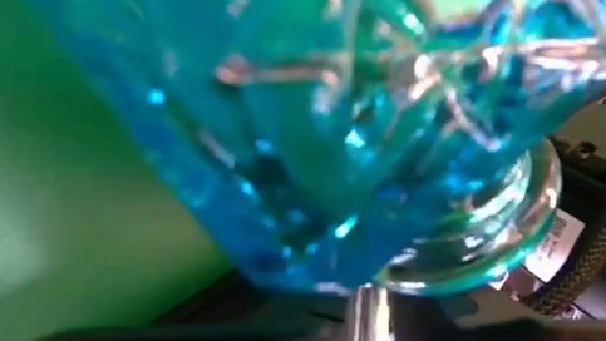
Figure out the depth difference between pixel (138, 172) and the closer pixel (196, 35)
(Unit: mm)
29 millimeters
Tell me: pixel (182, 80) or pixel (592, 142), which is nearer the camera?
pixel (182, 80)
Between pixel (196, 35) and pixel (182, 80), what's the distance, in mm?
8 millimeters
